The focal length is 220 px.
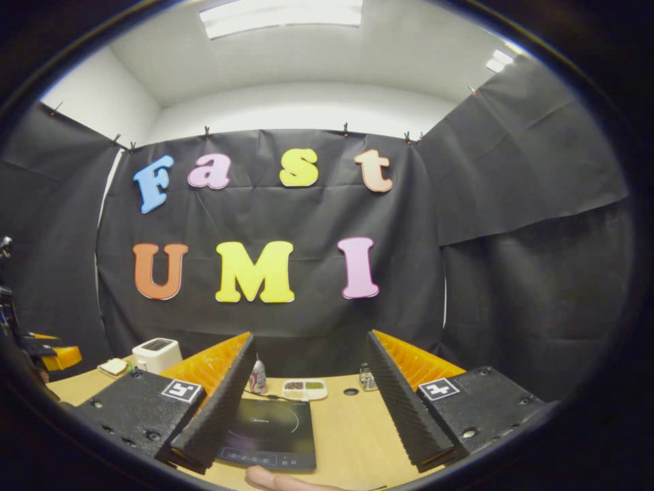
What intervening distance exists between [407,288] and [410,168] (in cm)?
74.4

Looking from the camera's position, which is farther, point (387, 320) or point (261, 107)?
point (261, 107)

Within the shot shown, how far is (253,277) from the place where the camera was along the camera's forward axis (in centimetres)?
90.7

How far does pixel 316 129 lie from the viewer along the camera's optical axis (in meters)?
1.15

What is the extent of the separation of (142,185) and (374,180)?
50.33 inches

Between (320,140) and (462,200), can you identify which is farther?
(320,140)

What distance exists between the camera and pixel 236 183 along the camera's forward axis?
998mm

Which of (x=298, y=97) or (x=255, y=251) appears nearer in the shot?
(x=255, y=251)

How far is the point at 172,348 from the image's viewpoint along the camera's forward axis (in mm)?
582

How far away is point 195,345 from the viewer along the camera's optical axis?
758 mm

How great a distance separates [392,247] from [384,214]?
18.7 centimetres

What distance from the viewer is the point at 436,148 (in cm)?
99.7

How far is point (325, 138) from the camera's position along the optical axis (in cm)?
114.2

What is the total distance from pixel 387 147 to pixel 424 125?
2.344ft

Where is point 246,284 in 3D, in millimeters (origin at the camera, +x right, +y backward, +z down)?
(-352, -896, 192)

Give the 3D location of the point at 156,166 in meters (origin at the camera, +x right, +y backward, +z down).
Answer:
(-0.954, -0.875, -0.530)

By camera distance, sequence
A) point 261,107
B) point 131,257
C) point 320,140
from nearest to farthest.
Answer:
point 131,257 < point 320,140 < point 261,107

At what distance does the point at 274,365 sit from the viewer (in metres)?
0.82

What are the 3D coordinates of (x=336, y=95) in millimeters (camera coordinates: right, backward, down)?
(123, -1480, -1497)

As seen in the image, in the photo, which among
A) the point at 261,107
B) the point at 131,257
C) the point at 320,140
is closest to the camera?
the point at 131,257

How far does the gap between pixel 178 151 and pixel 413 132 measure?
5.204 ft

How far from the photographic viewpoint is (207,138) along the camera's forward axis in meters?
1.00

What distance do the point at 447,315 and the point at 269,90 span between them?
2.32 meters
